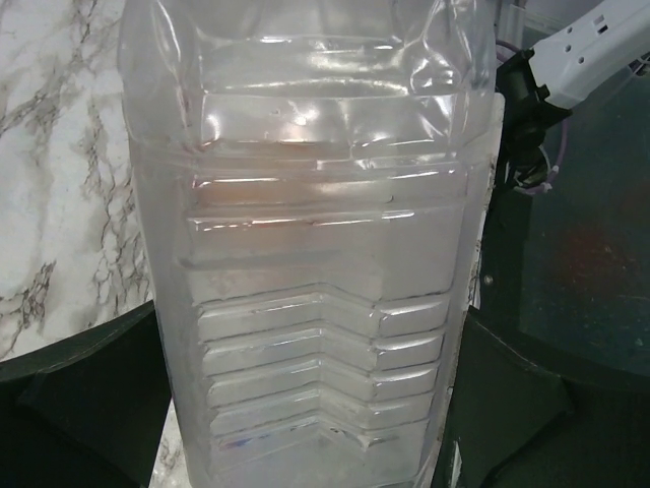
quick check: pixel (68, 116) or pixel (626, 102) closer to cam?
pixel (68, 116)
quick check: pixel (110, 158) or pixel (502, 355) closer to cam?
pixel (502, 355)
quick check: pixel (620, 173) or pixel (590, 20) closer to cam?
pixel (590, 20)
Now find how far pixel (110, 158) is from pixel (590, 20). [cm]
51.4
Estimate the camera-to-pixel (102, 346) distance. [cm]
9.2
